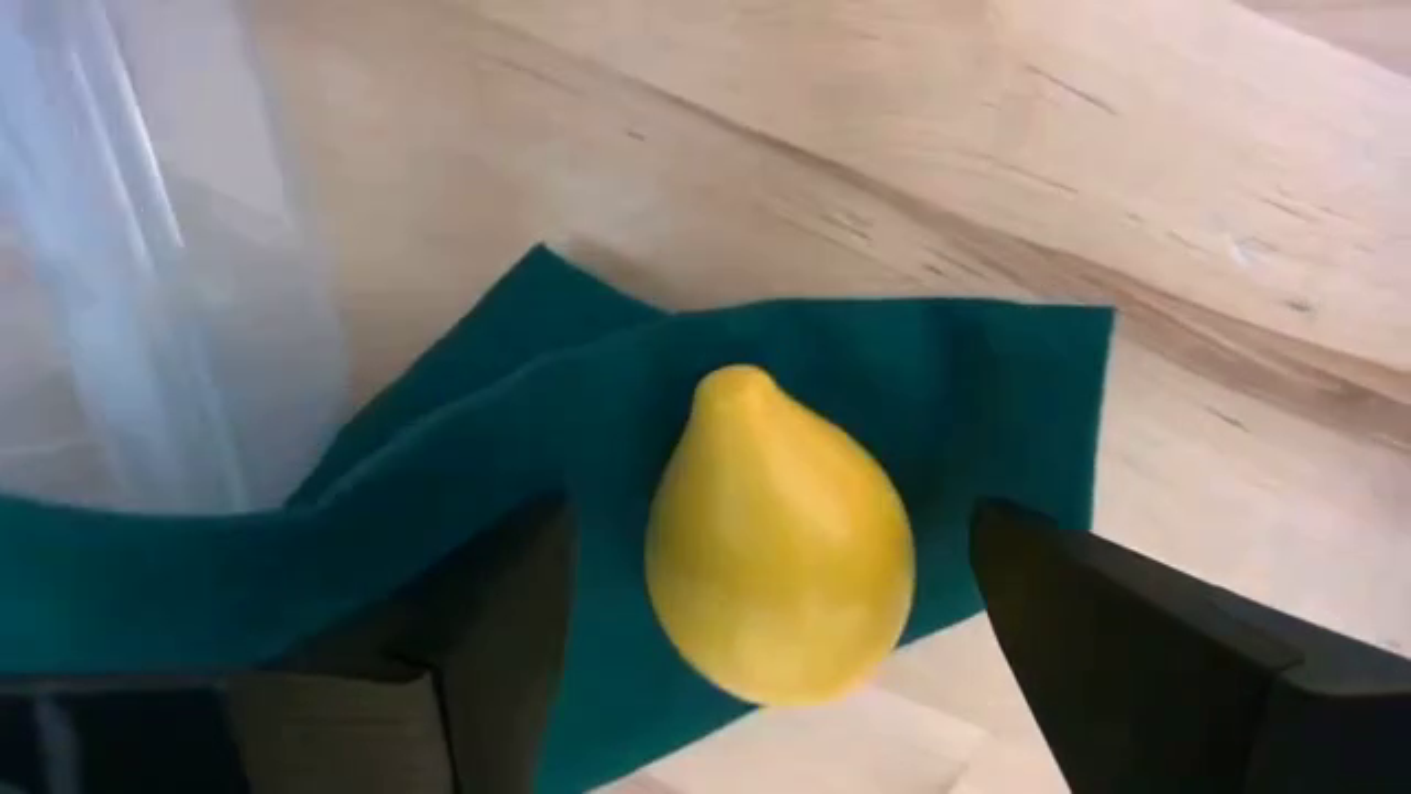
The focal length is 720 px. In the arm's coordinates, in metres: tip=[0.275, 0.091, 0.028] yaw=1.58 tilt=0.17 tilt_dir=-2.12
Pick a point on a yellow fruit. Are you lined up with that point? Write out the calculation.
Yellow fruit: at (781, 559)
Where the gripper would land: (774, 526)
Offset right in the image ≈ 0.002 m
Offset up in the image ≈ -0.004 m
Image right, in the arm's axes = (cos(yaw), sin(yaw)) = (cos(1.58), sin(1.58)) = (-0.009, 1.000)
Image up, in the arm's axes = (-sin(yaw), cos(yaw)) = (-1.000, -0.009)
Move = offset right × image right + offset up × image up = 0.002 × (-0.009, 1.000) + (-0.004) × (-1.000, -0.009) = (0.004, 0.002) m
New position = tip + move = (0.275, 0.091) + (0.004, 0.002) = (0.279, 0.093) m
Distance to move = √(0.004² + 0.002²) = 0.004 m
Lined up (within 0.02 m)? 0.004 < 0.02, so yes
